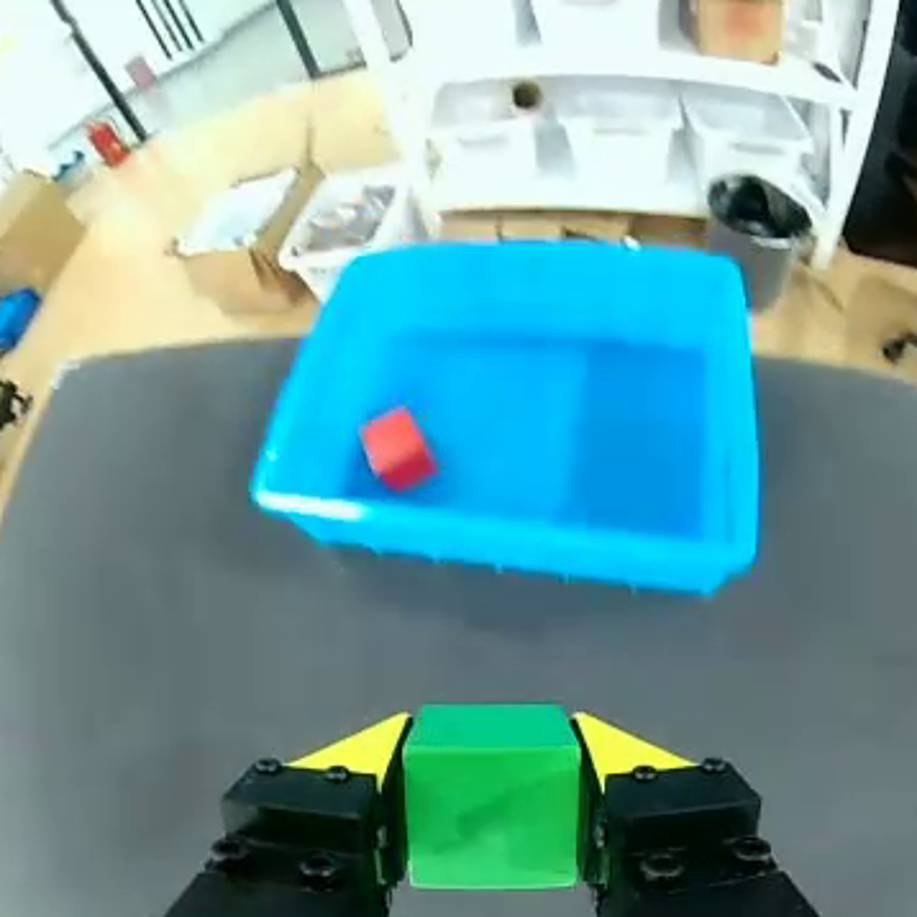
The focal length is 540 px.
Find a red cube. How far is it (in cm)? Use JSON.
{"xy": [395, 446], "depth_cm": 27.9}
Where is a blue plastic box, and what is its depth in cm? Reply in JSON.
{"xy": [572, 377], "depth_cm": 31.0}
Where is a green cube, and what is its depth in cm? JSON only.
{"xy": [490, 772], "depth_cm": 9.6}
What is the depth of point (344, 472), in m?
0.31
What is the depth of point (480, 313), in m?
0.32
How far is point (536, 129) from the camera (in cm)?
104.7
